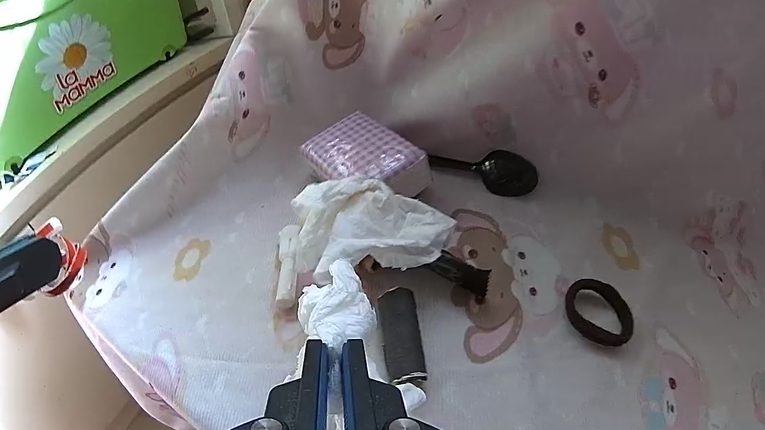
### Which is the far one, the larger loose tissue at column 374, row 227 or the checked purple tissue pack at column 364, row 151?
the checked purple tissue pack

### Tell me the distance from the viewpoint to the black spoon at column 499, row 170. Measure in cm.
approx. 23.1 centimeters

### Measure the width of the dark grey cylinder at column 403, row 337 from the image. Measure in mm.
approx. 18 millimeters

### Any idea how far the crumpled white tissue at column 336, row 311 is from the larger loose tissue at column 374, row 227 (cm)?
approx. 5.9 centimeters

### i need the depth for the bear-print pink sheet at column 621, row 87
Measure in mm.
approx. 159 millimeters

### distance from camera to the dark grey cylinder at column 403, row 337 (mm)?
approx. 169 millimeters

